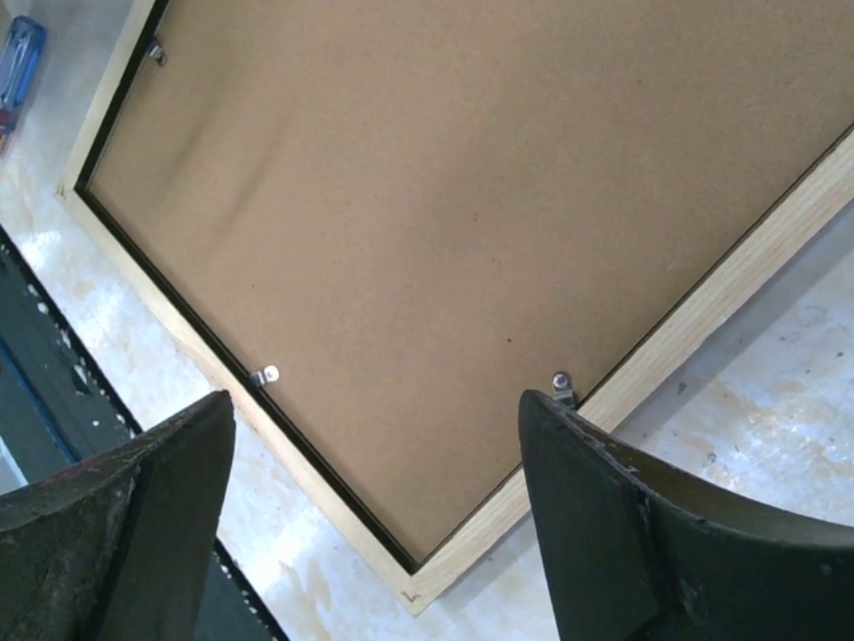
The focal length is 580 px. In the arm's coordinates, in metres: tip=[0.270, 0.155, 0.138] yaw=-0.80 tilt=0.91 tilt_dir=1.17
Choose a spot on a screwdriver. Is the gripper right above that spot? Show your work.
Screwdriver: pixel (7, 92)
Where the gripper would land: (497, 360)
Error right in the image: about -0.353 m
Error up in the image: about 0.168 m
Image right, in the arm's axes = (cos(yaw), sin(yaw)) = (cos(-0.80), sin(-0.80)) = (0.697, -0.717)
Image up, in the arm's axes = (-sin(yaw), cos(yaw)) = (0.717, 0.697)
Move = error right * image right + error up * image up = -0.353 * (0.697, -0.717) + 0.168 * (0.717, 0.697) = (-0.126, 0.370) m
Goal = tip + move = (0.270, 0.155) + (-0.126, 0.370) = (0.144, 0.525) m
Distance to move = sqrt((-0.126)^2 + 0.370^2) = 0.391 m
Lined up (within 0.02 m)? 0.391 >= 0.02, so no
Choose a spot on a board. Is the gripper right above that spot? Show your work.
Board: pixel (558, 253)
Where the gripper would land: (497, 360)
Error right in the image: about 0.025 m
Error up in the image: about 0.046 m
Image right, in the arm's axes = (cos(yaw), sin(yaw)) = (cos(-0.80), sin(-0.80)) = (0.697, -0.717)
Image up, in the arm's axes = (-sin(yaw), cos(yaw)) = (0.717, 0.697)
Move = error right * image right + error up * image up = 0.025 * (0.697, -0.717) + 0.046 * (0.717, 0.697) = (0.050, 0.014) m
Goal = tip + move = (0.270, 0.155) + (0.050, 0.014) = (0.320, 0.169) m
Distance to move = sqrt(0.050^2 + 0.014^2) = 0.052 m
Lined up (within 0.02 m)? 0.052 >= 0.02, so no
